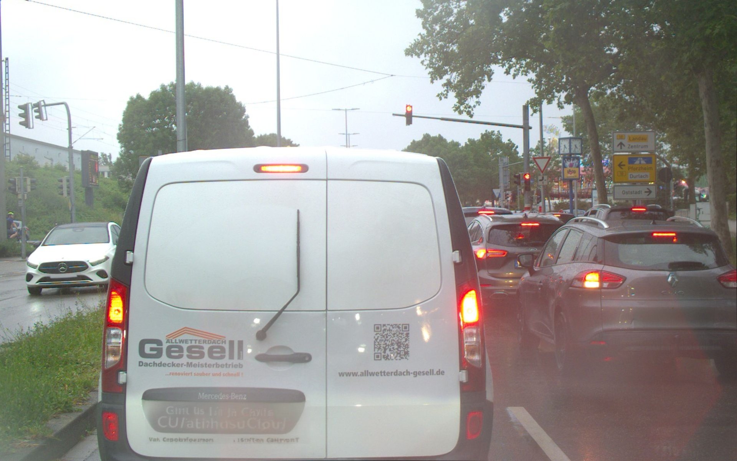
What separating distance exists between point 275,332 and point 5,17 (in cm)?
4982

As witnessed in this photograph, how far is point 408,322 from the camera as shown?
18.1 ft

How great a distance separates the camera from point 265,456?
17.9 feet

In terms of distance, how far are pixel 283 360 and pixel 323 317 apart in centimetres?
24

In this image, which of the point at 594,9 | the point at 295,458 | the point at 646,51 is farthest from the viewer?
the point at 646,51

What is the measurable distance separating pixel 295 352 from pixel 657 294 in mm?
6515

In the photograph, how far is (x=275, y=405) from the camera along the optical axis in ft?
18.0

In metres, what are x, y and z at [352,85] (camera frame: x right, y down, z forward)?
(-0.06, -0.58, 5.46)

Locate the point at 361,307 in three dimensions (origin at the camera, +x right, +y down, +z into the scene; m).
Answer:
(-0.02, 0.34, 5.48)

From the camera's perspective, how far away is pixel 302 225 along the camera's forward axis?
551 centimetres

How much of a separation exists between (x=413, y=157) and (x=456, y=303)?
25.1 inches

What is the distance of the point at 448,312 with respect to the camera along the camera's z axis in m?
5.54

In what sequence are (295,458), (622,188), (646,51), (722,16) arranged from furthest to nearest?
(622,188)
(646,51)
(722,16)
(295,458)

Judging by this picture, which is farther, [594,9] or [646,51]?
[646,51]

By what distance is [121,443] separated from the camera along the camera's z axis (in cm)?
551

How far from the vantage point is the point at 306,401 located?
5477 millimetres

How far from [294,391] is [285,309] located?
34cm

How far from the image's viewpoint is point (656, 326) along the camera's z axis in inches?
447

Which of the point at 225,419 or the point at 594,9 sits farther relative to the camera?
the point at 594,9

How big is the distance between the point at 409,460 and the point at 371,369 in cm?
41

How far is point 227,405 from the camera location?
5.50 meters

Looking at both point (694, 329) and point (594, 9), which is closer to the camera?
point (694, 329)

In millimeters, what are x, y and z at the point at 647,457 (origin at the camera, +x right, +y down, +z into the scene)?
(2402, 1962, 11216)
